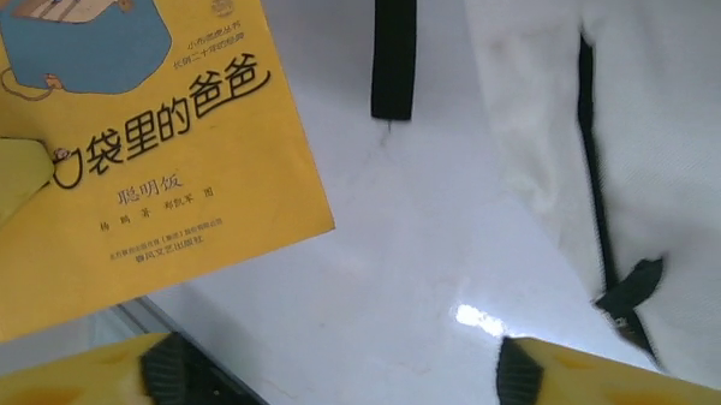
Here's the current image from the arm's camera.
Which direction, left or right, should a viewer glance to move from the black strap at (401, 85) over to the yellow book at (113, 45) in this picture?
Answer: Left
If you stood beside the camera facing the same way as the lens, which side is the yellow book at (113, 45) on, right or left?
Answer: Left
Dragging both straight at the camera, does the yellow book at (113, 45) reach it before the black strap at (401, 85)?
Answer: Yes
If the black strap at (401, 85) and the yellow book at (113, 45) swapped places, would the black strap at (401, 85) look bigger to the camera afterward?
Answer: Yes
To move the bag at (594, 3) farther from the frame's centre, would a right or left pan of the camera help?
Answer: Left
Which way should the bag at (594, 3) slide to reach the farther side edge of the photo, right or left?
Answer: Left
